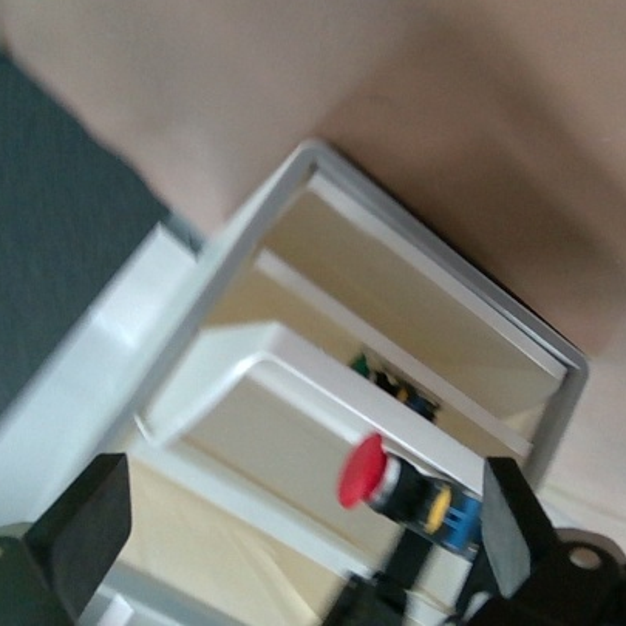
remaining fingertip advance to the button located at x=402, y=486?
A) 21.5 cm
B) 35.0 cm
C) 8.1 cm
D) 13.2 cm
D) 13.2 cm
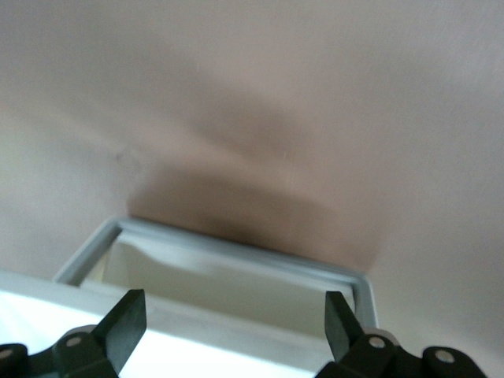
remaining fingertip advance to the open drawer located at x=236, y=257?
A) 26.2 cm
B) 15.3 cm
B) 15.3 cm
